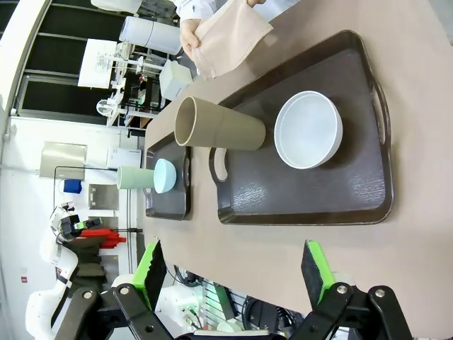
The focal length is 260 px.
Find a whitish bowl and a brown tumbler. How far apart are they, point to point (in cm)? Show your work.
Whitish bowl: pixel (309, 129), depth: about 38.6 cm
Brown tumbler: pixel (220, 127), depth: about 43.0 cm
Gap in the image plane: about 14.0 cm
Depth gap = 43.0 - 38.6 = 4.4 cm
Straight-line distance = sqrt(gap in the image plane^2 + depth gap^2) = sqrt(14.0^2 + 4.4^2) = 14.7 cm
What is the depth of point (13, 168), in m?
3.122
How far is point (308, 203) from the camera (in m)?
0.410
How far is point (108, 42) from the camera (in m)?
2.702
